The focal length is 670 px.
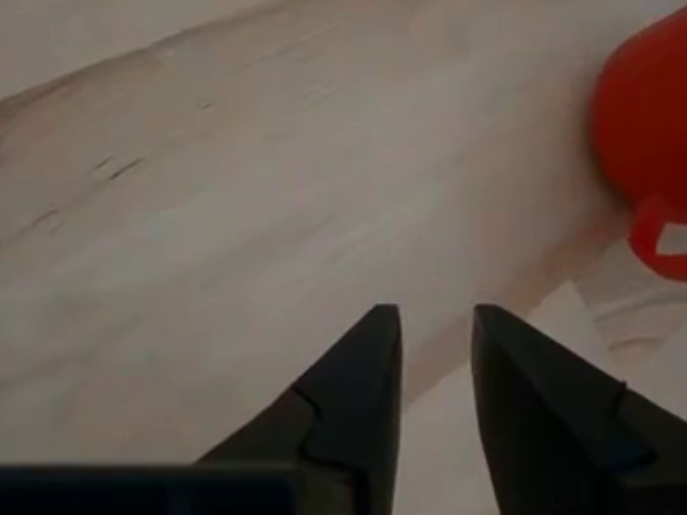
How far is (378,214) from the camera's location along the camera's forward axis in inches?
8.89

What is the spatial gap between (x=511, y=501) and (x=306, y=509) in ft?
0.182

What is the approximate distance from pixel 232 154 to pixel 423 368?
0.094 metres

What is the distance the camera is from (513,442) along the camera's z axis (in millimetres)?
83

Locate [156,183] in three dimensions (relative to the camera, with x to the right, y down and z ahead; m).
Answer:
(-0.055, -0.022, 0.200)

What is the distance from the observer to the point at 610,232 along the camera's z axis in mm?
264

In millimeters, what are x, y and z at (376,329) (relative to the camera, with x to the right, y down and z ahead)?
(5, 10, 95)

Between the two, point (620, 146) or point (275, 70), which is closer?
point (275, 70)

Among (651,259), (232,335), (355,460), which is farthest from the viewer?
(651,259)

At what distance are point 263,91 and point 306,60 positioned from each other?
0.065ft

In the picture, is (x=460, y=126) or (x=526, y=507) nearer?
(x=526, y=507)

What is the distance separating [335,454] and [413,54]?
0.662ft

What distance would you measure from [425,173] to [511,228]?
4.0 centimetres

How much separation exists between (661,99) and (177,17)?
0.165 metres

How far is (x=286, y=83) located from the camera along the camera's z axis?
21.9 cm

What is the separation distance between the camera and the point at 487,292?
0.239 meters

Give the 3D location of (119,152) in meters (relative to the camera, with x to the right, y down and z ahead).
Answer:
(-0.065, -0.031, 0.197)

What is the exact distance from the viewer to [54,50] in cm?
19.3

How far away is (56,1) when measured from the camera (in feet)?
0.640

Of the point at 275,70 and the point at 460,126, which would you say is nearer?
the point at 275,70

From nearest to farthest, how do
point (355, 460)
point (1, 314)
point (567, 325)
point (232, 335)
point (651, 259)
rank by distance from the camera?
point (355, 460)
point (1, 314)
point (232, 335)
point (651, 259)
point (567, 325)

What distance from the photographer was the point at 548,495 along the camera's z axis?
0.072 m

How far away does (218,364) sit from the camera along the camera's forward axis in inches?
7.88
